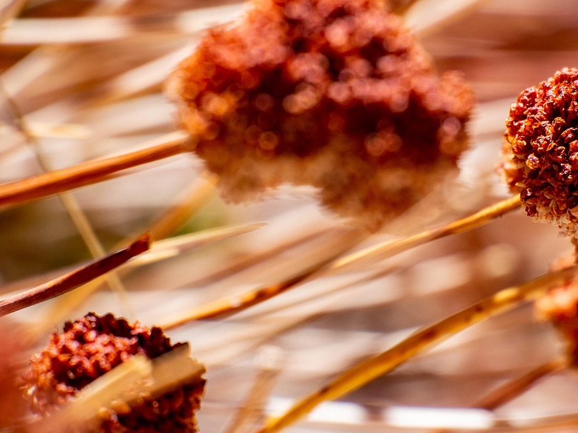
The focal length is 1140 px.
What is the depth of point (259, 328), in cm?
12.4
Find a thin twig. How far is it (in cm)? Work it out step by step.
Position in the image: (341, 264)
Opposite edges: (163, 326), (520, 204)
Apparent size = √((520 − 163)² + (326 − 204)²) = 377 px
Actual size ≈ 3.2 cm
Depth = focal length × actual size ÷ apparent size = 1140 × 3.2 ÷ 377 = 9.7 cm
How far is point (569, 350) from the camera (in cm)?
10.9
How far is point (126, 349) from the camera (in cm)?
8.5
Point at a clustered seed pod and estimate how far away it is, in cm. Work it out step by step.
Position in the image: (324, 97)
Opposite edges: (193, 55), (465, 147)
Apparent size = √((465 − 193)² + (147 − 55)²) = 287 px
Actual size ≈ 2.5 cm
Depth = focal length × actual size ÷ apparent size = 1140 × 2.5 ÷ 287 = 9.9 cm
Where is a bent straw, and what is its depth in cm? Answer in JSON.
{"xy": [401, 356], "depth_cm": 9.8}
